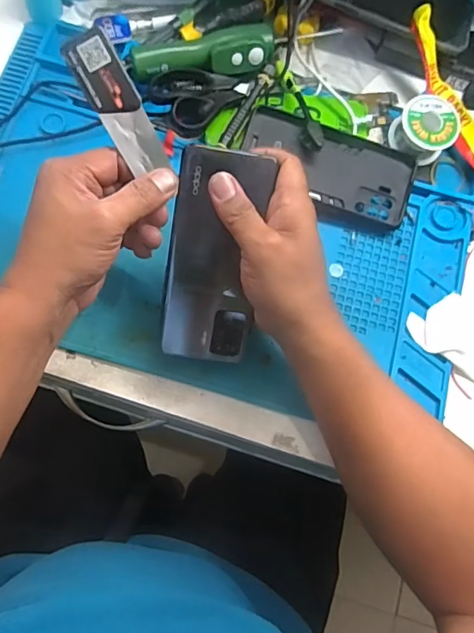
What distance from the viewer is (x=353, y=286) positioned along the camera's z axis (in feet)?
1.490

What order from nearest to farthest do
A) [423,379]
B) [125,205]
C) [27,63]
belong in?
1. [125,205]
2. [423,379]
3. [27,63]

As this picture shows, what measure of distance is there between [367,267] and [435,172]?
0.124 metres

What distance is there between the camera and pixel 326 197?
0.468 meters

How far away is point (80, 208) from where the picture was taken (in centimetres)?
30.6

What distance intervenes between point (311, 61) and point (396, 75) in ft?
0.291

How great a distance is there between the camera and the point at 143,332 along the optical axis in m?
0.411

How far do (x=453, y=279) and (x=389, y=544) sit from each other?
246 millimetres

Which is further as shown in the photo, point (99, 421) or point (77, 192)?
point (99, 421)

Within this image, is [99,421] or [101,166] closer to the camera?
[101,166]

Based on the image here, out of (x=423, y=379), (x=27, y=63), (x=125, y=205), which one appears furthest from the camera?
(x=27, y=63)

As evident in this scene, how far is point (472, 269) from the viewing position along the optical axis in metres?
0.473

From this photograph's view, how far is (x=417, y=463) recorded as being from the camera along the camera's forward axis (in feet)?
1.079

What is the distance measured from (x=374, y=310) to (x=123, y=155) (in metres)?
0.254

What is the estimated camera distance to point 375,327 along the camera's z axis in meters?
0.442

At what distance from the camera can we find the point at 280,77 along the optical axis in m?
0.484

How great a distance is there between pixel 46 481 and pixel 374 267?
432 mm

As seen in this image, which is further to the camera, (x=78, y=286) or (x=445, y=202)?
(x=445, y=202)

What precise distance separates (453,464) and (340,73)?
15.90 inches

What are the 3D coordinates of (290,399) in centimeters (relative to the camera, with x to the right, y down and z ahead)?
(4.5, 7.2, 41.3)

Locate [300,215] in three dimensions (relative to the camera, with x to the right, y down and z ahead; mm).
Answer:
(43, -70, 346)

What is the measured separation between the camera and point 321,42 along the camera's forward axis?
530 millimetres

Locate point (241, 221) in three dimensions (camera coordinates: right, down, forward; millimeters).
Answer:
(2, -65, 338)
